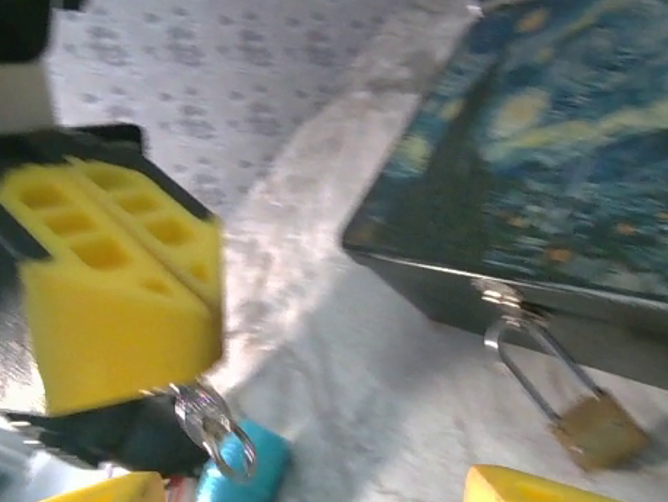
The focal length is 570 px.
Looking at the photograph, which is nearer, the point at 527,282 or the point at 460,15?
the point at 527,282

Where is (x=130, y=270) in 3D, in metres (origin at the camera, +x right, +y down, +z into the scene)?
(-0.042, 0.004, 0.116)

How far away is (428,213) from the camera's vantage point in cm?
29.0

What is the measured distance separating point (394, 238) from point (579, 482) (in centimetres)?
14.1

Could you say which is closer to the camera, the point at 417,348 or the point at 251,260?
the point at 417,348

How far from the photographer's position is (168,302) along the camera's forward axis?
11.2cm

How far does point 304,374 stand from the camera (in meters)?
0.430

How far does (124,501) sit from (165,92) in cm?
67.2

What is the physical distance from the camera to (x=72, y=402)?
115 millimetres

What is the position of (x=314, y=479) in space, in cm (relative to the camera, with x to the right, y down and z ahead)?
(-1.3, 14.7, 35.9)

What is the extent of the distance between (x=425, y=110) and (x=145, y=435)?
0.312 metres

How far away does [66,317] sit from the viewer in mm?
109

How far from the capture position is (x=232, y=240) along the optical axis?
0.677 metres

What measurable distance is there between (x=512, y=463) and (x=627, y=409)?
0.192ft

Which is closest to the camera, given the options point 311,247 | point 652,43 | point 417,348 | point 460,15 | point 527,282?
point 527,282

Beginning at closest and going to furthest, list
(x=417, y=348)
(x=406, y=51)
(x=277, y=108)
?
(x=417, y=348) → (x=406, y=51) → (x=277, y=108)

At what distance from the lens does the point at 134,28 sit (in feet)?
2.139

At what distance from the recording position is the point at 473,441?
29.6 cm

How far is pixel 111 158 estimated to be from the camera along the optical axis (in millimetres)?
150

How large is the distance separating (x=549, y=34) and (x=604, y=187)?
0.404 ft

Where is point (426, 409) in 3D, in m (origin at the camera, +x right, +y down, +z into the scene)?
(0.054, 0.092, 0.329)

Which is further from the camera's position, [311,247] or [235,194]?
[235,194]
